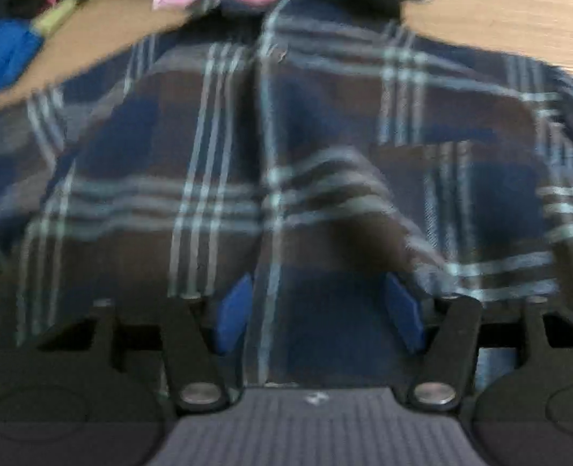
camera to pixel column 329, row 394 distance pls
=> 6.3 centimetres
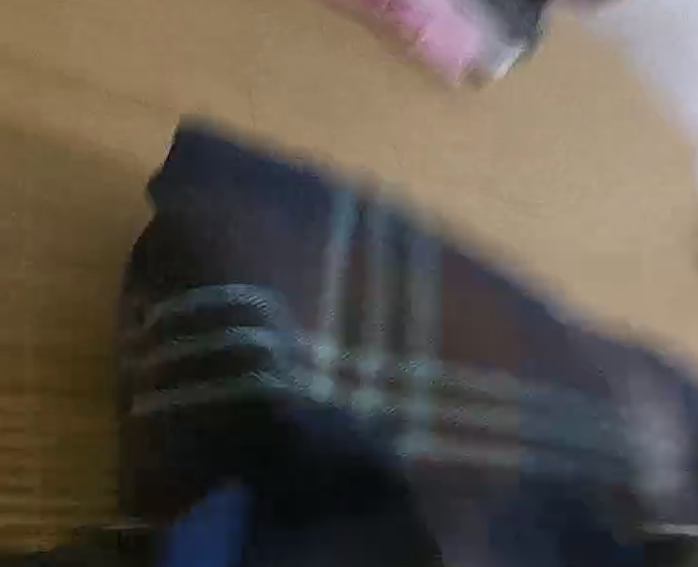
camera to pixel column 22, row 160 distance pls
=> 25.7 centimetres
